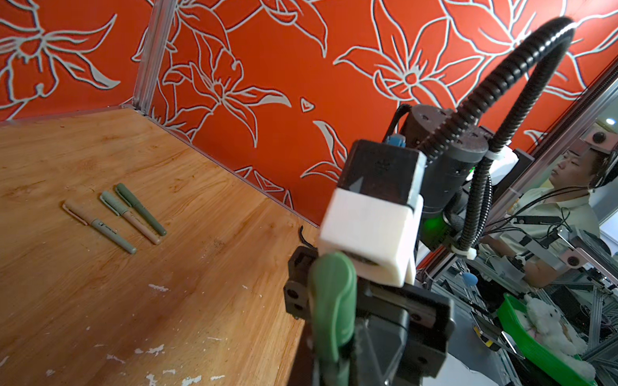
Operator: How far off is pixel 48,5 from whoever took this picture?
Robot: 508 mm
Operator: How far off is pixel 71,316 from whoever took this picture?
Robot: 359 mm
Operator: How far off is pixel 373,370 from whoever took this picture?
Robot: 66 mm
Operator: How far off is pixel 21,149 from whoever took this picture?
Robot: 504 mm
Operator: How far off is pixel 365,13 from whoever took this picture?
Robot: 615 mm
